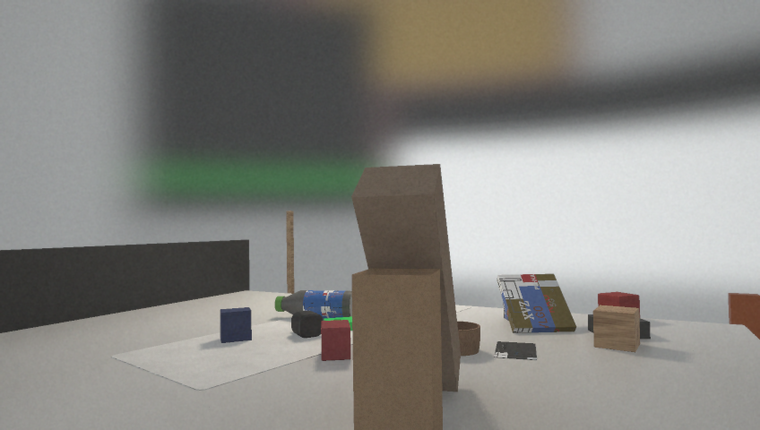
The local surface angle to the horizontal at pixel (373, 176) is 35 degrees.
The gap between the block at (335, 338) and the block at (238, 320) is 13.7 centimeters.
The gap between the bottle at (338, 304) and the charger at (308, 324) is 7.6 centimeters.
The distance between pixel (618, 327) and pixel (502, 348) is 16.0 centimeters.
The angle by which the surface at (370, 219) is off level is 55 degrees.
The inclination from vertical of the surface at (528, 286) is 48 degrees.
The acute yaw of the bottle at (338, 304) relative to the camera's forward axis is 79 degrees.
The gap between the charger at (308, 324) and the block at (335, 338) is 8.2 centimeters.
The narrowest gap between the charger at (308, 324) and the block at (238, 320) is 6.4 centimeters.
